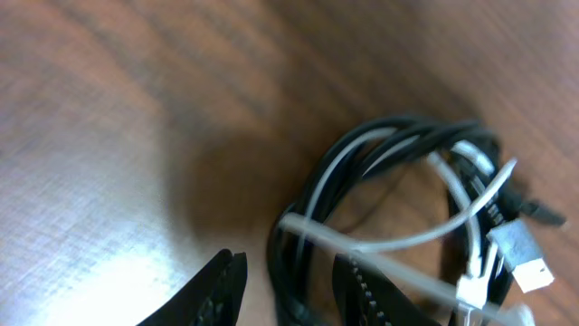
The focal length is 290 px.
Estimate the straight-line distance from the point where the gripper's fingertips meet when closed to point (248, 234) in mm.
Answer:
27

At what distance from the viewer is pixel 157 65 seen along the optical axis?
0.329 ft

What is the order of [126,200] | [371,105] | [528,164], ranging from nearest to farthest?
1. [126,200]
2. [371,105]
3. [528,164]

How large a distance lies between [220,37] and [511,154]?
15.3 centimetres

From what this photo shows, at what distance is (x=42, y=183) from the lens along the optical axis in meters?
0.10

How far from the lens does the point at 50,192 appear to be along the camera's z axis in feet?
0.31

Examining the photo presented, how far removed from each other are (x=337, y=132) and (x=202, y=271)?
0.07 metres

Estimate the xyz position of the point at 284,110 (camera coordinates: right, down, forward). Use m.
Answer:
(-0.003, -0.020, 0.115)

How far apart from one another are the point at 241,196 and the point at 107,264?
53mm

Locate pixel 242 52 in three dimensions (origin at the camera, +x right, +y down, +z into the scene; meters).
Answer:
(-0.018, -0.041, 0.108)

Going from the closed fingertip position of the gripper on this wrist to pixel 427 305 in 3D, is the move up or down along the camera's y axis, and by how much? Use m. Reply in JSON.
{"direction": "down", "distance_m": 0.037}

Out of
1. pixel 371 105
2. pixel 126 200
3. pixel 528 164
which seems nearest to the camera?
pixel 126 200

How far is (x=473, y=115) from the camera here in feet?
0.46

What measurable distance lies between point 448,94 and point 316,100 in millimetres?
66

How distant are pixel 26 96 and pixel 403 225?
5.94 inches

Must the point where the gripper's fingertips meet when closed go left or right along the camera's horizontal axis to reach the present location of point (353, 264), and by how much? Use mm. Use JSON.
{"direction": "right", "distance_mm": 18}

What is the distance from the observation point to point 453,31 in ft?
0.43

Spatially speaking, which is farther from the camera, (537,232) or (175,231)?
(537,232)

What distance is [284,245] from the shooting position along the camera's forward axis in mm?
110

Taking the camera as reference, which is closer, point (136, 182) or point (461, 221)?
point (136, 182)

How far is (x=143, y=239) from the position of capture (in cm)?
10.6

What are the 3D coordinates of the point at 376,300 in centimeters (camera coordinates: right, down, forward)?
(1.9, 3.0, 6.5)

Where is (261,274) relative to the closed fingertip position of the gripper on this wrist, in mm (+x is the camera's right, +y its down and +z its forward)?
(-11, 12, 25)

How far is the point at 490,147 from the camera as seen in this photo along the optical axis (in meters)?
0.12

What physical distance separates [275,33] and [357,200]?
76 millimetres

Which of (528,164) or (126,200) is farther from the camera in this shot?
(528,164)

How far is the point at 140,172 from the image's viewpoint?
0.10m
